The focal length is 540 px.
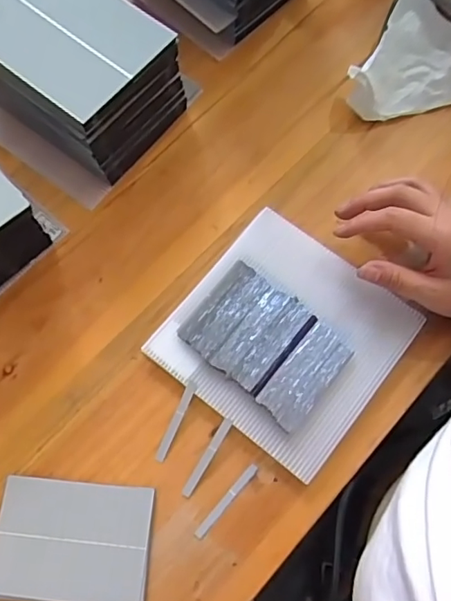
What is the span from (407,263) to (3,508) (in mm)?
363

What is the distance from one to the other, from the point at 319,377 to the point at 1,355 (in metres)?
0.251

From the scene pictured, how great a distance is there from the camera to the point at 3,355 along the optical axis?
43.2 cm

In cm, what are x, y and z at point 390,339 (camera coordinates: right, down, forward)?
(12.8, 3.0, 42.1)

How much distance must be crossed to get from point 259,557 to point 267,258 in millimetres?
224

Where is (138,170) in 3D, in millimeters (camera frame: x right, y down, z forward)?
(-76, -113, 476)

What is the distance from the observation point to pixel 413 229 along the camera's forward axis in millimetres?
396

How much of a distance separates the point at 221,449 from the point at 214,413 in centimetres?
2.7

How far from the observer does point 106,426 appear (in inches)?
16.32

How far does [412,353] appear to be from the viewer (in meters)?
0.427

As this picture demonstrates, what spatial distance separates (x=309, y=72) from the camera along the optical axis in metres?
0.514

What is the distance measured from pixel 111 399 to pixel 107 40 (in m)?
0.299

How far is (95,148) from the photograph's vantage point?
429 mm

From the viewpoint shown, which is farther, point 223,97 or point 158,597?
point 223,97

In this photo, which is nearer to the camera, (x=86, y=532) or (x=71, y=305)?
(x=86, y=532)

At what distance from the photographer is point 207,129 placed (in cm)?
48.9

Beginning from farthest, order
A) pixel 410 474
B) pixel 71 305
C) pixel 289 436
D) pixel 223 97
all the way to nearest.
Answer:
1. pixel 223 97
2. pixel 71 305
3. pixel 289 436
4. pixel 410 474

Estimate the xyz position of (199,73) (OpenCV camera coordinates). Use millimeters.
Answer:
(-24, -210, 506)

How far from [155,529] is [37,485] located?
0.092 meters

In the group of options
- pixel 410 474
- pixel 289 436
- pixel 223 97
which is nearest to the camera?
pixel 410 474

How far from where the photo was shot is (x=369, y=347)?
1.368 feet

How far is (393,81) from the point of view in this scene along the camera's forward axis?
485 millimetres

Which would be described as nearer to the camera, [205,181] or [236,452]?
[236,452]
